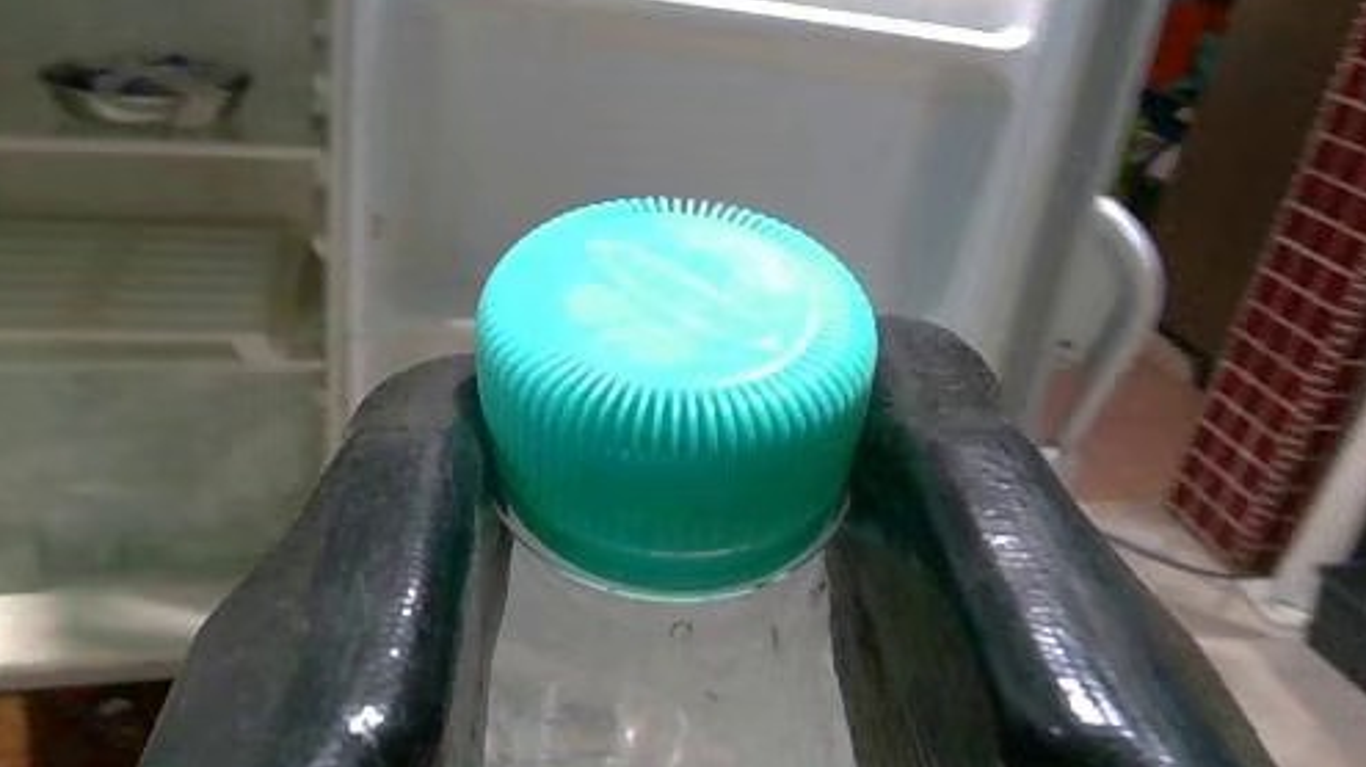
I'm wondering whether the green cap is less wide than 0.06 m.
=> Yes.
